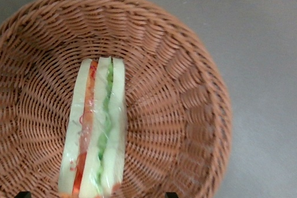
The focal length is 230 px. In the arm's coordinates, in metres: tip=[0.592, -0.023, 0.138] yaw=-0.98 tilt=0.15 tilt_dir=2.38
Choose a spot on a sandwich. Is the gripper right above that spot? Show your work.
Sandwich: pixel (95, 141)
Where the gripper would land: (105, 180)
Offset right in the image ≈ -0.014 m
Offset up in the image ≈ 0.028 m
Image right, in the arm's axes = (cos(yaw), sin(yaw)) = (cos(-0.98), sin(-0.98)) = (0.557, -0.830)
Image up, in the arm's axes = (-sin(yaw), cos(yaw)) = (0.830, 0.557)
Move = offset right · image right + offset up · image up = -0.014 · (0.557, -0.830) + 0.028 · (0.830, 0.557) = (0.015, 0.027) m
Target = tip + move = (0.592, -0.023) + (0.015, 0.027) = (0.607, 0.004) m
Distance to move = √(0.015² + 0.027²) = 0.031 m
Lined up (within 0.02 m)? 0.031 ≥ 0.02, so no
